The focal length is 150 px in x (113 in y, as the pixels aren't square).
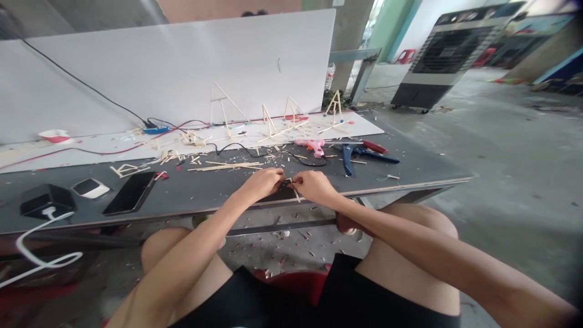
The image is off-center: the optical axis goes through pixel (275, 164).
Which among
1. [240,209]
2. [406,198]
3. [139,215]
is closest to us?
[240,209]

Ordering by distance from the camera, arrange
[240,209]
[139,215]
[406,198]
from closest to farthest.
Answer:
1. [240,209]
2. [139,215]
3. [406,198]

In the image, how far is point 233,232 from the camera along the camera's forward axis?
748 mm

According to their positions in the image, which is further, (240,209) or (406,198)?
(406,198)

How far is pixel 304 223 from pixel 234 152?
2.044 ft

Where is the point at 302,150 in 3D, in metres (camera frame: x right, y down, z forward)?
(0.095, -0.064, 0.510)

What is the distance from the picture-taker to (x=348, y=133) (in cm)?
56.7

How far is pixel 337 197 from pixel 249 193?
0.176 metres

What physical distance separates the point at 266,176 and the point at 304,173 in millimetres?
85

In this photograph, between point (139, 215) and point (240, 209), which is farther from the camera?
point (139, 215)

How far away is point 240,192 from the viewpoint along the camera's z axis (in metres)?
0.312

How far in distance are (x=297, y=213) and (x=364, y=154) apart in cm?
78.9

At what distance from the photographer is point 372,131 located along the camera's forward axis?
1.859 ft

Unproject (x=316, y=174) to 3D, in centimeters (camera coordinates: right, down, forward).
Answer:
(9.0, 3.1, 31.5)

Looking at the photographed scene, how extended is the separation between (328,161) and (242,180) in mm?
272

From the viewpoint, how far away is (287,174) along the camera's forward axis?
0.422m

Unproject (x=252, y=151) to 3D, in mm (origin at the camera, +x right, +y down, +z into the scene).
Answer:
(-83, -61, 527)

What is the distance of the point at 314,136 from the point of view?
0.568 meters

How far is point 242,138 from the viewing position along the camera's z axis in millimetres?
594

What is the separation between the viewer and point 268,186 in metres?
0.317

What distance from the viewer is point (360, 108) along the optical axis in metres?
0.723

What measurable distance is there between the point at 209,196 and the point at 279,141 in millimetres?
342
